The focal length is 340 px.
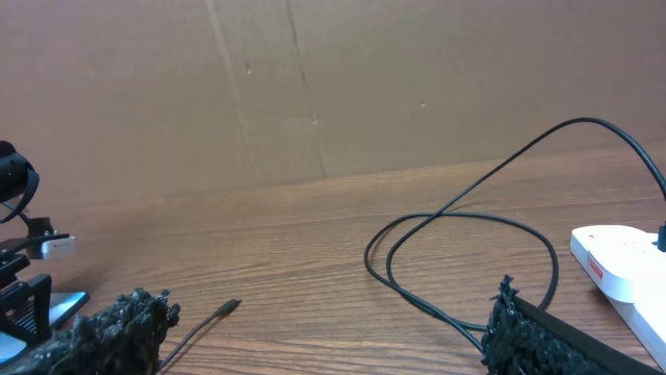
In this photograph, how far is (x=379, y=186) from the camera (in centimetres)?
58.3

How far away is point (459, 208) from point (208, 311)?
0.347 m

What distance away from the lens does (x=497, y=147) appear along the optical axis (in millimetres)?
576

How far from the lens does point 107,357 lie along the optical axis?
0.236ft

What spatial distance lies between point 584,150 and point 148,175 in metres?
0.845

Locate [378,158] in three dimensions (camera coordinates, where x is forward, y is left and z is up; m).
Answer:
(0.628, -0.089, 0.050)

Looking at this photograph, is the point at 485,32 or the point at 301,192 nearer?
the point at 485,32

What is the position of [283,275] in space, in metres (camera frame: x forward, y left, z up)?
(0.416, 0.057, -0.110)

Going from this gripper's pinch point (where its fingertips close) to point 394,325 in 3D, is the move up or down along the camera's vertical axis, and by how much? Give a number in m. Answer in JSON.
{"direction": "down", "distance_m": 0.096}

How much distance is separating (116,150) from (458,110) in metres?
0.711

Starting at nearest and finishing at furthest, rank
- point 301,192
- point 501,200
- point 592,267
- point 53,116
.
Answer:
point 592,267 < point 501,200 < point 301,192 < point 53,116

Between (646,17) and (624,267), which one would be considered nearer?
(624,267)

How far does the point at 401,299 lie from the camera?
34.1 centimetres

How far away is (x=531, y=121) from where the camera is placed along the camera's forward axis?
1.798ft

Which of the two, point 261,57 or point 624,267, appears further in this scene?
point 261,57

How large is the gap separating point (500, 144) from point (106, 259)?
0.685 meters

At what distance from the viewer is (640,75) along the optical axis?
1.615 feet

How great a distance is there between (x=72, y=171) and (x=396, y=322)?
32.94 inches

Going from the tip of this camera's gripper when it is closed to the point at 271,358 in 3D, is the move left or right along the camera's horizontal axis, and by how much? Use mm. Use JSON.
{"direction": "left", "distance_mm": 54}

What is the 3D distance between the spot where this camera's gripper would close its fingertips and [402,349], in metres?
0.231

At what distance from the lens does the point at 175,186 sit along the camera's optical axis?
748 millimetres

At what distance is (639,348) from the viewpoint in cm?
24.8

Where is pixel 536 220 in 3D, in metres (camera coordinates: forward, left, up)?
(0.409, -0.251, -0.042)

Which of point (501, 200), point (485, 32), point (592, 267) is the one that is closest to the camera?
point (592, 267)

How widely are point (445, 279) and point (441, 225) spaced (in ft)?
0.338

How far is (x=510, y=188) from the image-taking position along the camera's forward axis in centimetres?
48.8

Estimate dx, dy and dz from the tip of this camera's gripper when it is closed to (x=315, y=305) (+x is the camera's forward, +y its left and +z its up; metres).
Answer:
(0.264, 0.015, -0.092)
